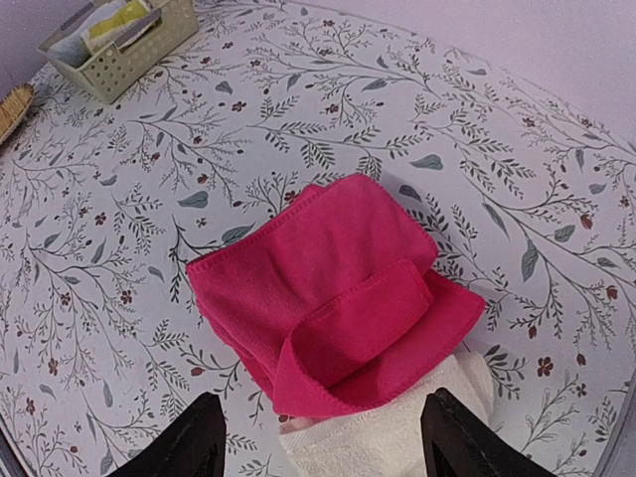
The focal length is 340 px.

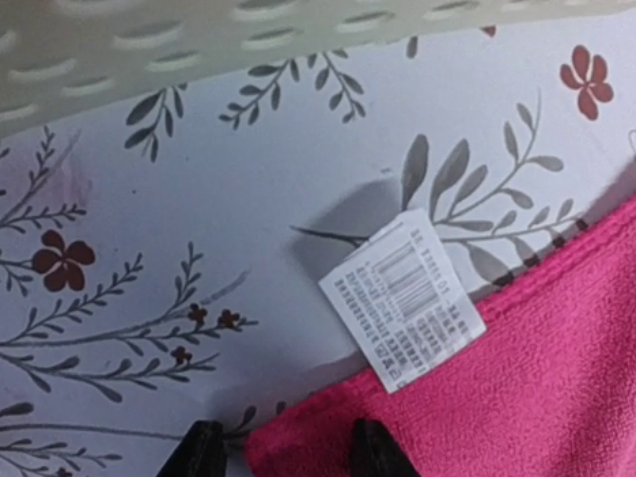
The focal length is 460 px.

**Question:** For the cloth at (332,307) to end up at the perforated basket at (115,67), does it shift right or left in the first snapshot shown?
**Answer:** left

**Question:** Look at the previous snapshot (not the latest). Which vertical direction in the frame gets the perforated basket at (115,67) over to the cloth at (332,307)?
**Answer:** down

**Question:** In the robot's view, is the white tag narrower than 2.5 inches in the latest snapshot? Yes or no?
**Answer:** yes

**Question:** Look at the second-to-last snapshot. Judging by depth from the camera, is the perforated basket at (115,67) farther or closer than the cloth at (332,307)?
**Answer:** farther

